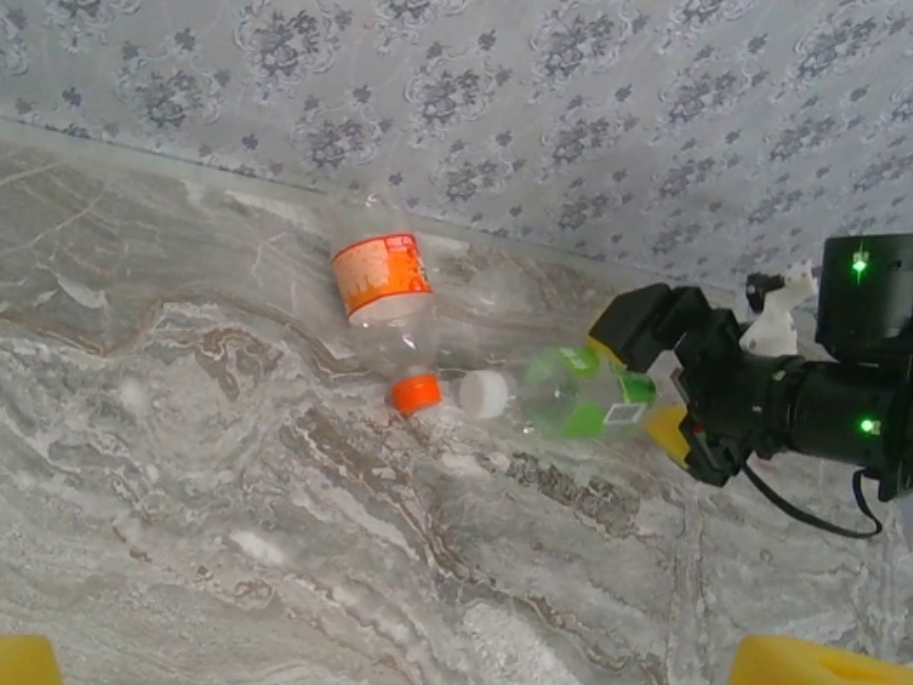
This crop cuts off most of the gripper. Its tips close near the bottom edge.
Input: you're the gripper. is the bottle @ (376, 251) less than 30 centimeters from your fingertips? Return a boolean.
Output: False
